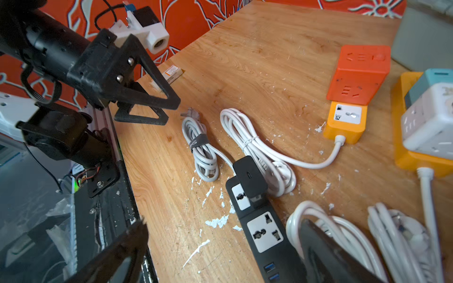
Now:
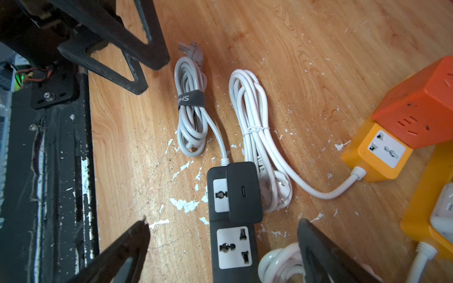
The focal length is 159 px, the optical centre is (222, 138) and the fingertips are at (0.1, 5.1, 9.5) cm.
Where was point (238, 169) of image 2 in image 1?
[240, 164]
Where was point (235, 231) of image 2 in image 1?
[261, 219]
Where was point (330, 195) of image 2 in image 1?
[326, 163]
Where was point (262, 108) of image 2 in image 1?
[248, 126]
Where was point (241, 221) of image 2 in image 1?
[254, 193]
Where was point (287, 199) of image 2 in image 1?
[293, 180]
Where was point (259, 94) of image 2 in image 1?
[243, 118]
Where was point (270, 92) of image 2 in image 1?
[252, 115]
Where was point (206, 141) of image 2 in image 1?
[219, 167]
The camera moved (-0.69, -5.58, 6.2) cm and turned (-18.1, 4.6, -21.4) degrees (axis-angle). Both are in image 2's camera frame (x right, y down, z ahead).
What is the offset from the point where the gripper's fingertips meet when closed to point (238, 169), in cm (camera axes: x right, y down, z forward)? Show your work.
In image 1: (240, 164)
Lens distortion: small
Corrected for the turn = (240, 164) rotated by (18.1, -4.6, 21.4) degrees = (226, 117)
Parallax in y = 117 - 169 = -52 px
Pixels from centre = 117 - 138 = -21 px
Depth = (focal length × move down - pixels from centre × move ahead) / parallax = (159 × (-5.58) - (-21) × 6.2) / (-52) = (-887.22 - (-130.2)) / (-52) = -757.02 / (-52) = 14.6 cm
Right of the camera = (x - centre x) × depth / focal length = (238 - 222) × 14.6 / 159 = 1.5 cm
Down from the camera = (y - centre y) × depth / focal length = (169 - 138) × 14.6 / 159 = 2.8 cm
Offset = (right, down, depth) - fingertips = (1.5, 2.8, 14.6) - (0.1, 5.1, 9.5) = (1.4, -2.3, 5.1) cm
Between the fingers? no
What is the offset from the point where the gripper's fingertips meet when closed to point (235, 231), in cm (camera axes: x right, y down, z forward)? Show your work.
In image 1: (261, 219)
Lens distortion: small
Corrected for the turn = (261, 219) rotated by (18.1, -4.6, 21.4) degrees = (225, 169)
Parallax in y = 169 - 231 = -62 px
Pixels from centre = 169 - 138 = 31 px
Depth = (focal length × move down - pixels from centre × move ahead) / parallax = (159 × (-5.58) - 31 × 6.2) / (-62) = (-887.22 - 192.2) / (-62) = -1079.42 / (-62) = 17.4 cm
Right of the camera ≈ 1.5 cm
Down from the camera ≈ 9.5 cm
Offset = (right, down, depth) - fingertips = (1.5, 9.5, 17.4) - (0.1, 5.1, 9.5) = (1.4, 4.4, 7.9) cm
Between the fingers? no
